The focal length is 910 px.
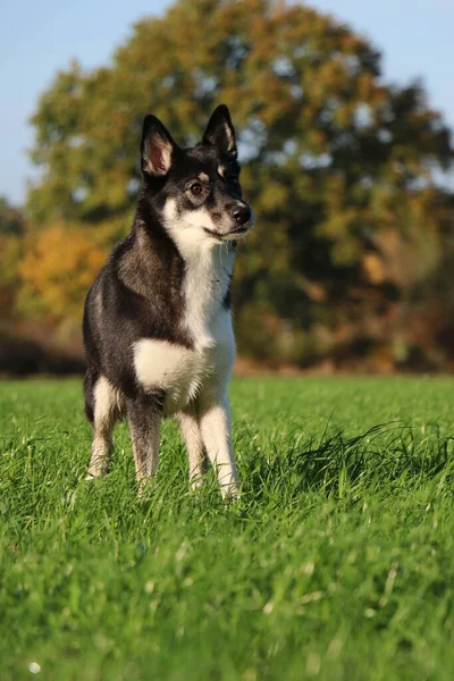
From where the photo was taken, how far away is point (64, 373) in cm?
3250

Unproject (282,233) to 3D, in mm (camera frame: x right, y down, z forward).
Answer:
(1821, -3549, 30000)

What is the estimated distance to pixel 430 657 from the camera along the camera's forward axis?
2938 mm

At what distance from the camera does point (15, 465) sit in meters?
5.45

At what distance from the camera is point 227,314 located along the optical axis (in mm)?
5520

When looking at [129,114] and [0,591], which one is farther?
[129,114]

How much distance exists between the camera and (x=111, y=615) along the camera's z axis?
3.28m

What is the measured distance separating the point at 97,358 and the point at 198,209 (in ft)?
4.02

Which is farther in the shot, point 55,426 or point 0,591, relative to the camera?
point 55,426

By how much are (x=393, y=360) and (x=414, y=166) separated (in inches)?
338

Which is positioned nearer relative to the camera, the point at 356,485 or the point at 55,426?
the point at 356,485

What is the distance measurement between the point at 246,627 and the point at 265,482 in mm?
2067

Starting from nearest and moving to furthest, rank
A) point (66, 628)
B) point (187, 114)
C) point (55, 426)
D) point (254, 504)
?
point (66, 628), point (254, 504), point (55, 426), point (187, 114)

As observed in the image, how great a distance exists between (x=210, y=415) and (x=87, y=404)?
3.52 feet

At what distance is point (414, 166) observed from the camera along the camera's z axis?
3161cm

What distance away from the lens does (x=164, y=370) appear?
5.28 metres

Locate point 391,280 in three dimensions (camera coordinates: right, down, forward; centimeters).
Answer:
(613, -223, 3388)

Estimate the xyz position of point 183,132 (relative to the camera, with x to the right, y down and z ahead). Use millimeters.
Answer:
(-1432, -6827, 29719)

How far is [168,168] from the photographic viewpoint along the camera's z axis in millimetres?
5605

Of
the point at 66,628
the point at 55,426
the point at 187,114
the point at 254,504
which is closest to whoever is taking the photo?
the point at 66,628

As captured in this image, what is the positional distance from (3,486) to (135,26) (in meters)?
30.5

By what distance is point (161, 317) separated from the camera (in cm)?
532

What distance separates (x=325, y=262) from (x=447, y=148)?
599 cm
